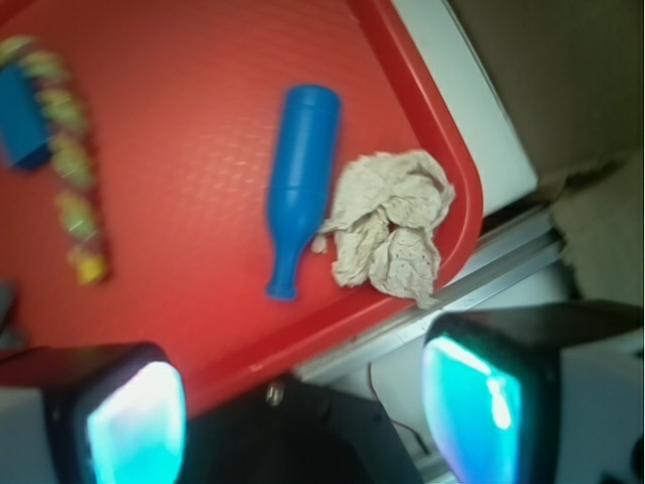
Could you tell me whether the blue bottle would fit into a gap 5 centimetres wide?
Yes

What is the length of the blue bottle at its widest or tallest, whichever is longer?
10.9 centimetres

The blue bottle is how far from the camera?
16.4 centimetres

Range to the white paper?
17.2 centimetres

